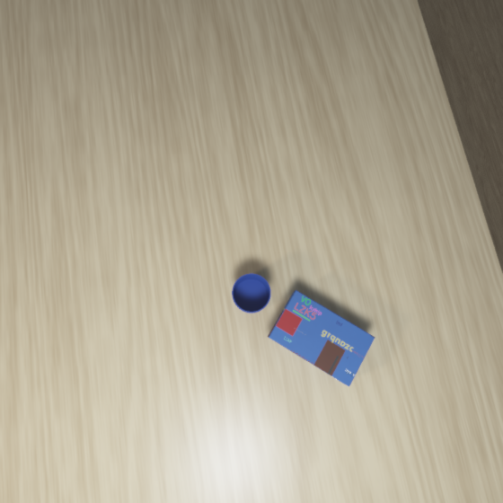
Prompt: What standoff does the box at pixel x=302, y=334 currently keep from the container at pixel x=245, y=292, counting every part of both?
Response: 18 mm

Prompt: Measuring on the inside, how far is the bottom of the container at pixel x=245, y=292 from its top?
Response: 30 mm

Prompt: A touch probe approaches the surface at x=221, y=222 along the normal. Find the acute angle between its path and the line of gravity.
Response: 0 degrees

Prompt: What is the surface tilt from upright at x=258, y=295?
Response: 90 degrees

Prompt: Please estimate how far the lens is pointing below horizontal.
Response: 78 degrees

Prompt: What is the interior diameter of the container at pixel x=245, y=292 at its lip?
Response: 39 mm

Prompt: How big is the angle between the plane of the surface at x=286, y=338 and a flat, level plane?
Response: 0 degrees

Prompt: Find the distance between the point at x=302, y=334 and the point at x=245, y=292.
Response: 80 mm

